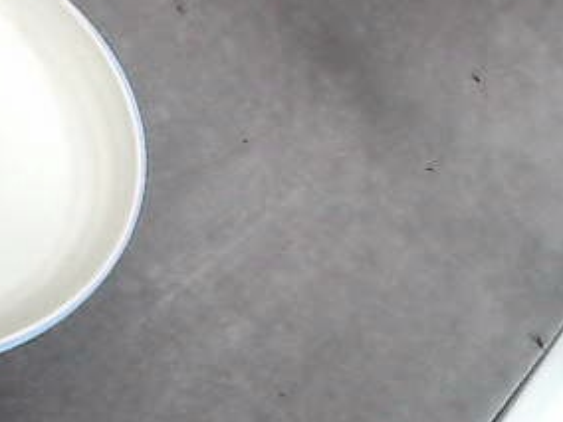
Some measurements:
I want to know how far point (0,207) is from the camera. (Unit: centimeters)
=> around 33 centimeters
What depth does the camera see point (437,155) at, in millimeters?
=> around 492 millimeters
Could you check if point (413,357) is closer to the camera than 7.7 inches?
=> nope
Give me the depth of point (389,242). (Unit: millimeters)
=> around 451 millimeters
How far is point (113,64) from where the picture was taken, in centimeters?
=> around 35 centimeters
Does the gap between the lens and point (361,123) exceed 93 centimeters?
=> nope
